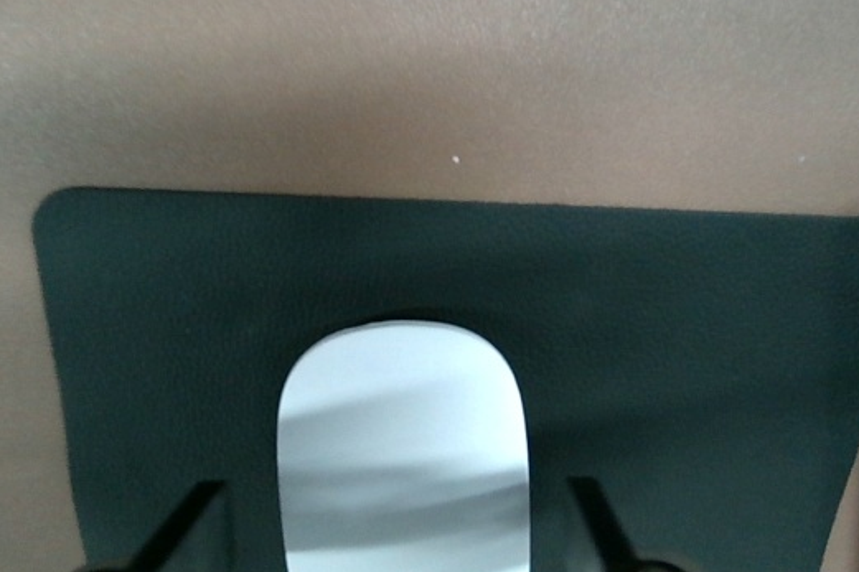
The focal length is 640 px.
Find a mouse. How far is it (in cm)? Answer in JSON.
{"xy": [404, 467], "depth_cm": 14.4}
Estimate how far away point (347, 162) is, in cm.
14.4
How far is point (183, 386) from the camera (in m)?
0.16
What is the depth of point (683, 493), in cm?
17.6
